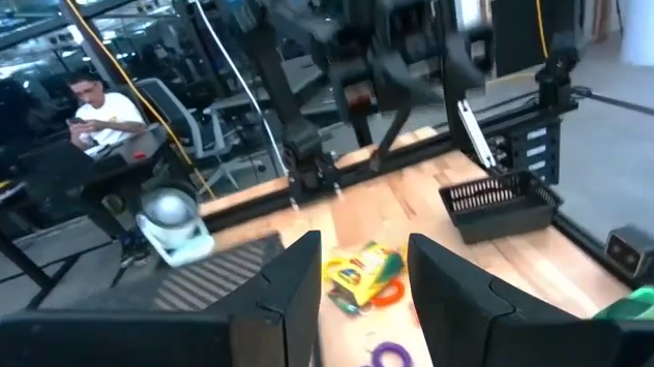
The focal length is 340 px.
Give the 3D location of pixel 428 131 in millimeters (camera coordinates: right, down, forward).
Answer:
(246, -125, 805)

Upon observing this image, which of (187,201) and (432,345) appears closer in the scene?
(432,345)

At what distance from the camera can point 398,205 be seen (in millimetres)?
639

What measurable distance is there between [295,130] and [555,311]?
2.104ft

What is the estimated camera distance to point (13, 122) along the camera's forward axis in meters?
2.558

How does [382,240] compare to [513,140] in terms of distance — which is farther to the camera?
[513,140]

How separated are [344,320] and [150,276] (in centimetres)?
26.9

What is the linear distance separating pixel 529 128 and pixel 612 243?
36.3cm

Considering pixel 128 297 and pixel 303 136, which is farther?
pixel 303 136

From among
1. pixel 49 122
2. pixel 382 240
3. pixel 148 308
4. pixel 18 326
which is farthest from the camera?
pixel 49 122

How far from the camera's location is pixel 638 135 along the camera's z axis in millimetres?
1786

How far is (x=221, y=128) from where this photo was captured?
7.057 ft

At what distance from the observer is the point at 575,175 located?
1.707 metres

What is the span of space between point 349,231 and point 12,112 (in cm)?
316.4

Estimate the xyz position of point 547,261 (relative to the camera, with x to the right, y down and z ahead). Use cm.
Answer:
(29.4, 10.3, 43.8)

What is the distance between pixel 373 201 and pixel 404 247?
15.4 cm

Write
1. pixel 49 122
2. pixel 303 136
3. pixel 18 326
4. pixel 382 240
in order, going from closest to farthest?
pixel 18 326
pixel 382 240
pixel 303 136
pixel 49 122

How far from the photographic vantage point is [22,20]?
2.520 meters

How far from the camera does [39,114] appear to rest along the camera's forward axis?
260.5 centimetres

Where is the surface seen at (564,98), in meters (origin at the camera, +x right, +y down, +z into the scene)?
(0.531, -0.190, 0.737)

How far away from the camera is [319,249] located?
92mm

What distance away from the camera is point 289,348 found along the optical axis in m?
0.062

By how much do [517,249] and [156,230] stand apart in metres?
0.630
